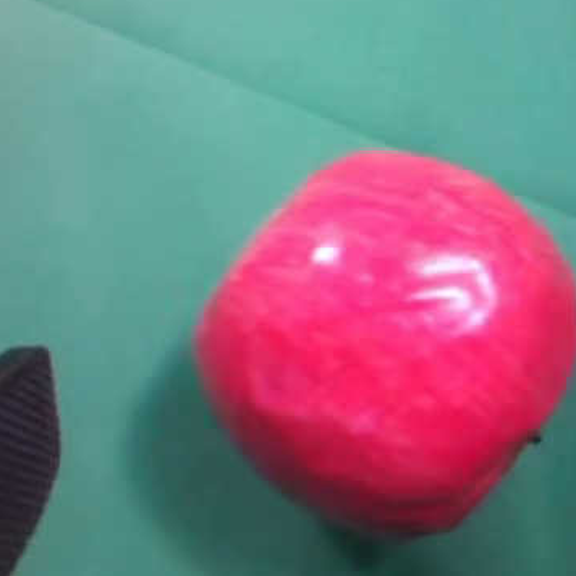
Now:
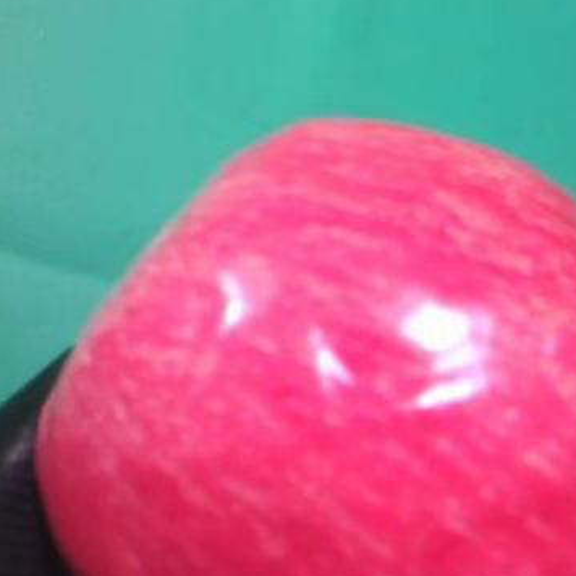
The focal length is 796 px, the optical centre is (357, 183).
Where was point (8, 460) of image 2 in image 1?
on the gripper
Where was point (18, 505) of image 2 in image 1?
on the gripper
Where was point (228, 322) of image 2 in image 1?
moved
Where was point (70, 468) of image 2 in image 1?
on the gripper
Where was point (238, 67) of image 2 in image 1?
out of view
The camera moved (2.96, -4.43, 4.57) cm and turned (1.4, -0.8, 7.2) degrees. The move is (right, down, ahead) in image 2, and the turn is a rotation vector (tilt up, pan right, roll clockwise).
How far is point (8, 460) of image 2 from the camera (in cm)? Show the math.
Match in image 1: it moves with the camera, so can't triangulate
Estimated depth ≈ 8.6 cm
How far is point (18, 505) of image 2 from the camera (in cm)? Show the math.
Match in image 1: it moves with the camera, so can't triangulate
Estimated depth ≈ 8.6 cm
